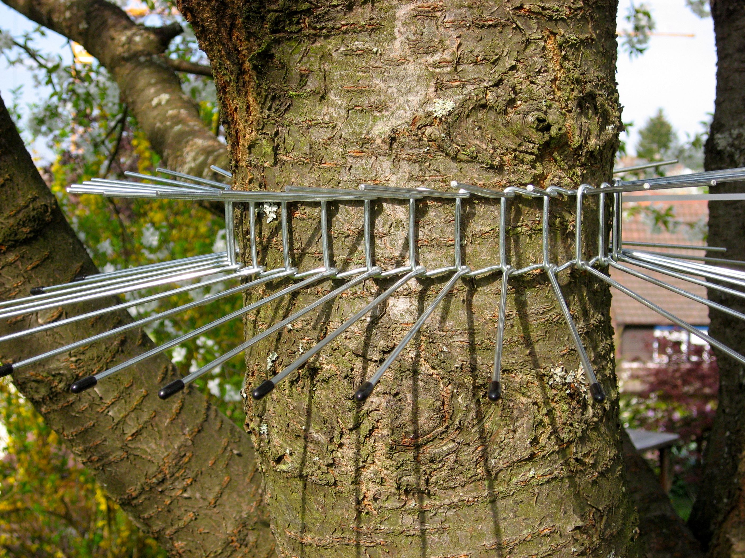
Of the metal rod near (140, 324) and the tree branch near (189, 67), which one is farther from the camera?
The tree branch
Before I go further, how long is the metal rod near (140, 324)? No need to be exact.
Around 15 centimetres
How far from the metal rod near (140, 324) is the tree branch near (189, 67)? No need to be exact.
Around 65 centimetres
